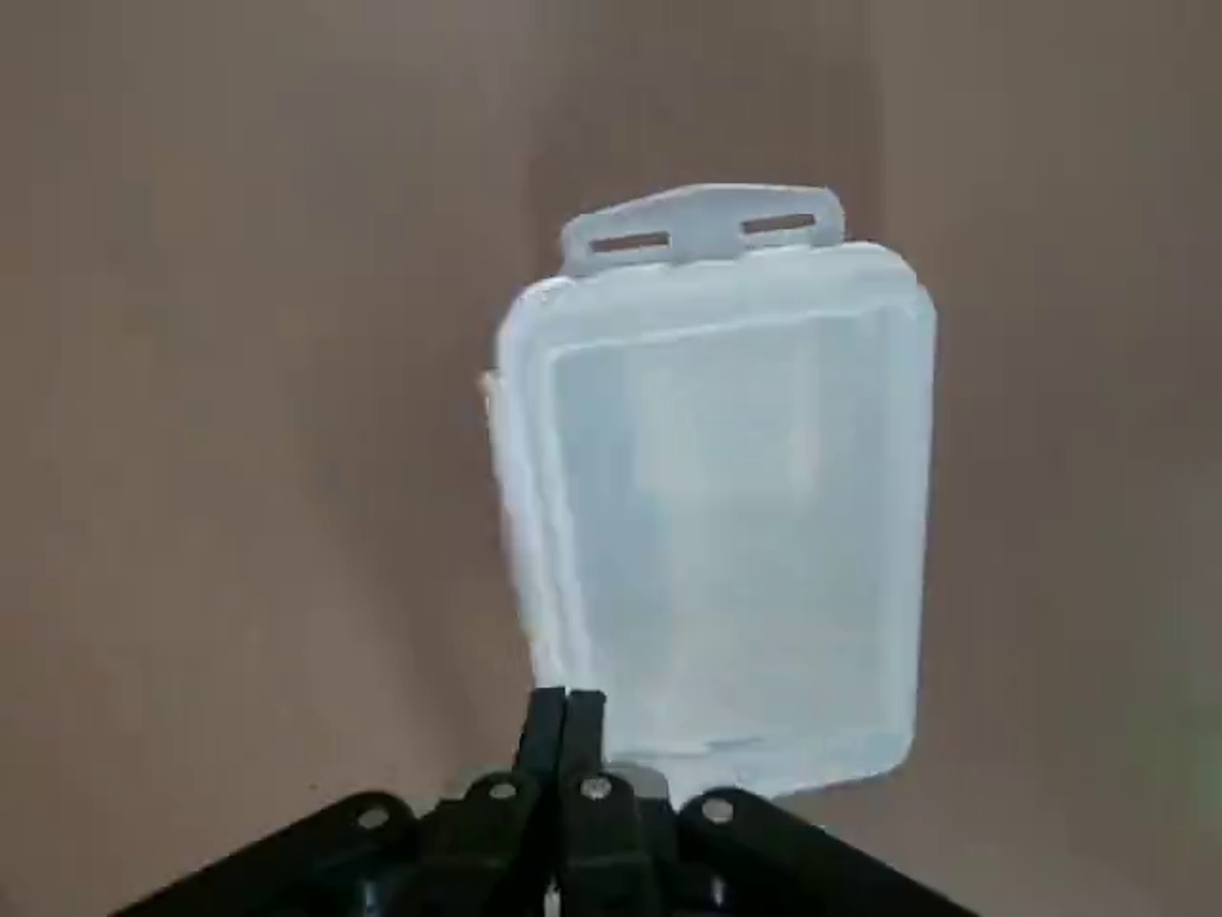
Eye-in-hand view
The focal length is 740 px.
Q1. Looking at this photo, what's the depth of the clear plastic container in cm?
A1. 27.6 cm

